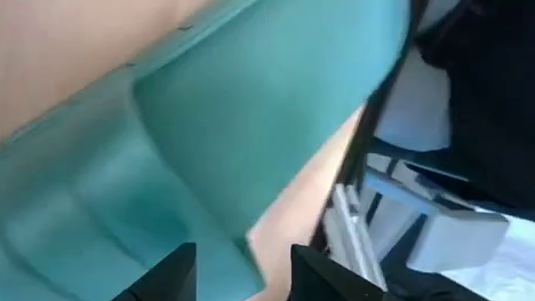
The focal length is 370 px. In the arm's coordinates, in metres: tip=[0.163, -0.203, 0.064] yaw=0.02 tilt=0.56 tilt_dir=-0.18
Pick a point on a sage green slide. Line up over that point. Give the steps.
Sage green slide: pixel (150, 167)
Where the gripper would land: (209, 227)
Offset right in the image ≈ -0.017 m
Offset up in the image ≈ 0.022 m
Image right, in the arm's axes = (cos(yaw), sin(yaw)) = (cos(0.02), sin(0.02)) = (1.000, 0.020)
Image up, in the arm's axes = (-sin(yaw), cos(yaw)) = (-0.020, 1.000)
Move = offset right * image right + offset up * image up = -0.017 * (1.000, 0.020) + 0.022 * (-0.020, 1.000) = (-0.017, 0.022) m
New position = tip + move = (0.163, -0.203) + (-0.017, 0.022) = (0.146, -0.181) m
Length of the move = sqrt((-0.017)^2 + 0.022^2) = 0.028 m
Lined up to begin with (within 0.02 m)? 0.028 >= 0.02, so no
